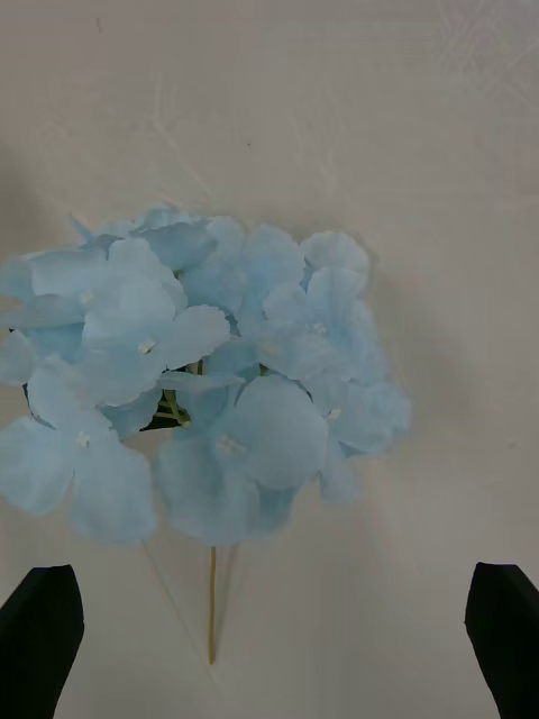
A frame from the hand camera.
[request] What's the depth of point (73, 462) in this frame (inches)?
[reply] roughly 5.6 inches
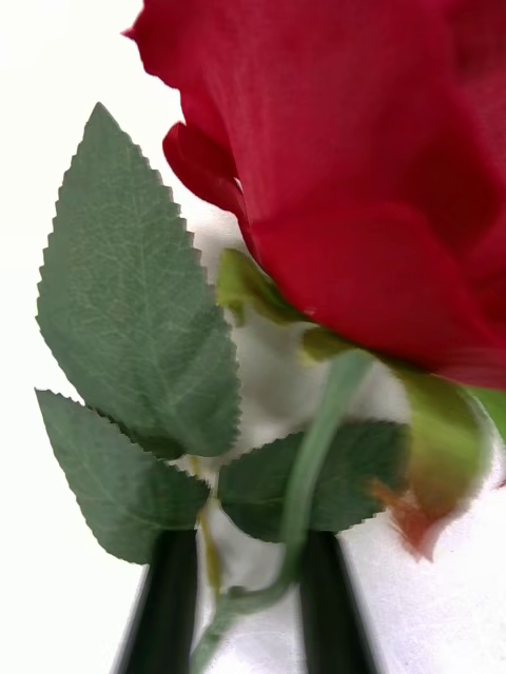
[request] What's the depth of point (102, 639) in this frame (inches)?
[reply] roughly 4.9 inches
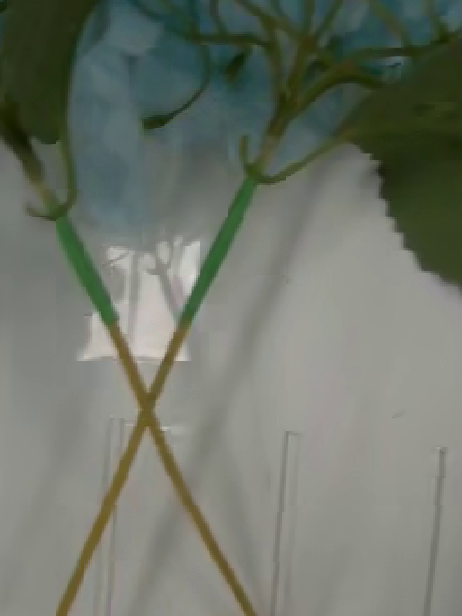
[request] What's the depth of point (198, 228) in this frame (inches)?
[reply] roughly 9.6 inches
